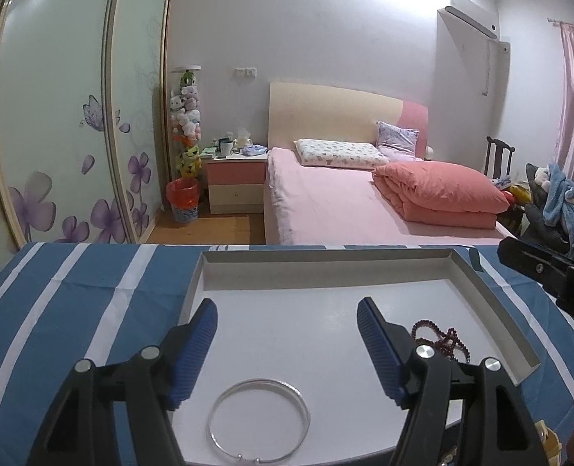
Who's closer to the camera, point x=182, y=118 or point x=284, y=374?
(a) point x=284, y=374
(b) point x=182, y=118
Answer: (a)
Point x=213, y=106 is how far from the camera?
(a) 0.9 m
(b) 1.8 m
(c) 8.3 m
(d) 3.9 m
Answer: (b)
If you measured straight from point x=391, y=149 to point x=284, y=374 with a ruler, what would you get?
(a) 2.1 m
(b) 10.3 m
(c) 6.1 m
(d) 3.6 m
Answer: (a)
Relative to point x=85, y=297, how far back does point x=179, y=55 sit?
(a) 1.3 m
(b) 2.0 m
Answer: (a)
How much distance lies between point x=182, y=118 and point x=442, y=142, point to point?
(a) 2.5 m
(b) 10.1 m
(c) 5.0 m
Answer: (a)
How far into the scene is point x=442, y=142, counting from the camera?
(a) 0.2 m
(b) 2.1 m
(c) 1.0 m
(d) 0.5 m
Answer: (b)
How far apart are point x=179, y=55 and point x=213, y=106 in real space, point to point?
(a) 0.6 m
(b) 0.3 m
Answer: (a)
how far away is point x=391, y=149 from the camera in this shot
(a) 1.9 m
(b) 1.1 m
Answer: (a)
